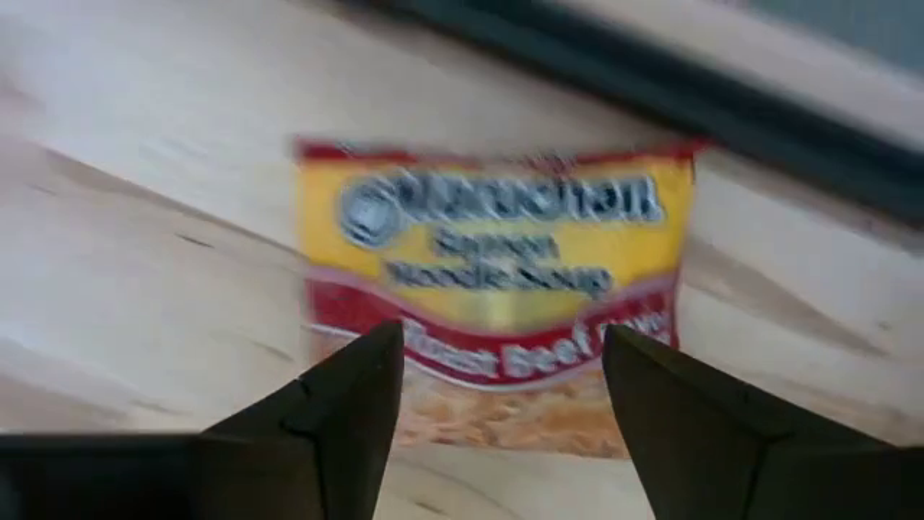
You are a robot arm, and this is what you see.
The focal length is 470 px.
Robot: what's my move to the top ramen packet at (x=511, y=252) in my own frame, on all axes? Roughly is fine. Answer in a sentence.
For the jaws to reach the top ramen packet, they need to travel 0 cm to the right, 1 cm up and 4 cm forward.
